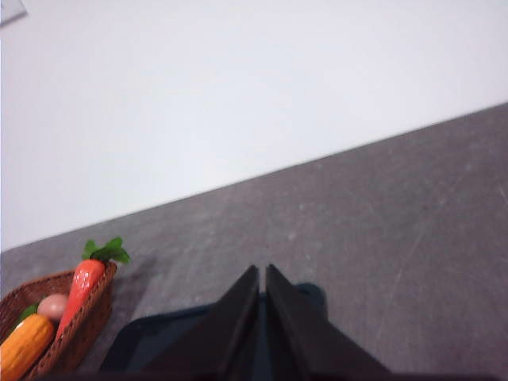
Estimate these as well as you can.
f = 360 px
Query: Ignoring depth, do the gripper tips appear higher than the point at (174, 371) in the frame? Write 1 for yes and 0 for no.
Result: 1
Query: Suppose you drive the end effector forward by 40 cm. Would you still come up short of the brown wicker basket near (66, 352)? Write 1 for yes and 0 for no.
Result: 0
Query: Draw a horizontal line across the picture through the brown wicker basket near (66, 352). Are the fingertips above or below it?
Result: Above
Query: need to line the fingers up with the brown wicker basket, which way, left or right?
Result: Left
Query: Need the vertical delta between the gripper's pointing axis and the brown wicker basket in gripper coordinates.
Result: Down: 25.1 cm
